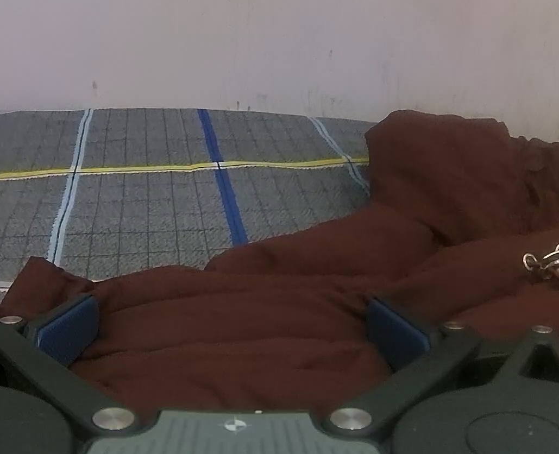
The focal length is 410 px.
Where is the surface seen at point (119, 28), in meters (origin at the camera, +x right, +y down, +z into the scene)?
(-0.132, -0.168, 0.297)

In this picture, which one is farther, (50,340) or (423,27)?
(423,27)

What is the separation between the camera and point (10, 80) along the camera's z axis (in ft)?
0.967

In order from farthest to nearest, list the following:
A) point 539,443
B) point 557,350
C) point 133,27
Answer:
point 133,27 > point 557,350 > point 539,443

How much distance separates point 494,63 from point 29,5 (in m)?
0.470

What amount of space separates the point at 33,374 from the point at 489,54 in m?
0.469

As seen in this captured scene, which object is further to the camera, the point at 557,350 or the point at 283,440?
the point at 557,350

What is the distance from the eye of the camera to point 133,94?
0.330 meters

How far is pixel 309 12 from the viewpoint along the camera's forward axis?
32.3 cm

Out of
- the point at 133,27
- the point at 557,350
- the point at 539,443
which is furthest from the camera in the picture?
the point at 133,27

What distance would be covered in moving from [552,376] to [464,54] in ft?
1.271

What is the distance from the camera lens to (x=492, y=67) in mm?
384

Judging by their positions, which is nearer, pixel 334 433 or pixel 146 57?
pixel 334 433

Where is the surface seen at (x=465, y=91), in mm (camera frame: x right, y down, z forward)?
(206, -144, 396)

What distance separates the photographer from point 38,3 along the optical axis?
10.41 inches

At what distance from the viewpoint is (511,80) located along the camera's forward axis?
15.59 inches

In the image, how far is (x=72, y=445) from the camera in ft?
0.166

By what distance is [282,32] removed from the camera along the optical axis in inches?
12.98

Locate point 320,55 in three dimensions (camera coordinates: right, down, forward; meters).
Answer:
(0.039, -0.154, 0.347)

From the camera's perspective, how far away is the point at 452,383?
81 millimetres

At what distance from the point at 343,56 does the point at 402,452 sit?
35.6 cm
